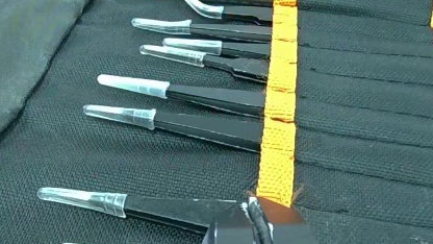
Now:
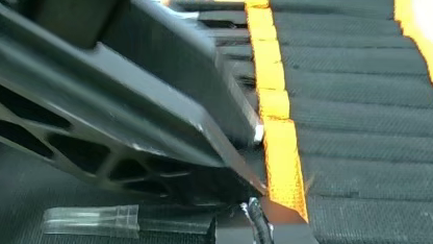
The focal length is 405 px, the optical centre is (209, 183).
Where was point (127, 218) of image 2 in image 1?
[114, 205]
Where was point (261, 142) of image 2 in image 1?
[258, 143]
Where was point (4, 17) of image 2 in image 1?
moved
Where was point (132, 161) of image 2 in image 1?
moved
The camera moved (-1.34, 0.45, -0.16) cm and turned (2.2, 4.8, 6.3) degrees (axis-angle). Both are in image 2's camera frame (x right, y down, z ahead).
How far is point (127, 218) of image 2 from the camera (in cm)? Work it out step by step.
Match in image 1: (114, 205)
Lens distortion: small
Without the rotation = (114, 205) rotated by (-2.2, -4.8, -6.3) degrees = (81, 234)
Disparity in x = 81 − 127 = -46 px
Pixels from centre = 81 − 209 = -128 px
Depth = (focal length × move right − pixels from centre × move ahead) ÷ disparity = (405 × (-1.34) − (-128) × (-0.16)) ÷ (-46) = (-542.7 − 20.48) ÷ (-46) = -563.18 ÷ (-46) = 12.2 cm
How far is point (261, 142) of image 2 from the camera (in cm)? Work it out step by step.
Match in image 1: (258, 143)
Lens distortion: small
Without the rotation = (258, 143) rotated by (-2.2, -4.8, -6.3) degrees = (220, 156)
Disparity in x = 220 − 261 = -41 px
Pixels from centre = 220 − 209 = 11 px
Depth = (focal length × move right − pixels from centre × move ahead) ÷ disparity = (405 × (-1.34) − 11 × (-0.16)) ÷ (-41) = (-542.7 − (-1.76)) ÷ (-41) = -540.94 ÷ (-41) = 13.2 cm
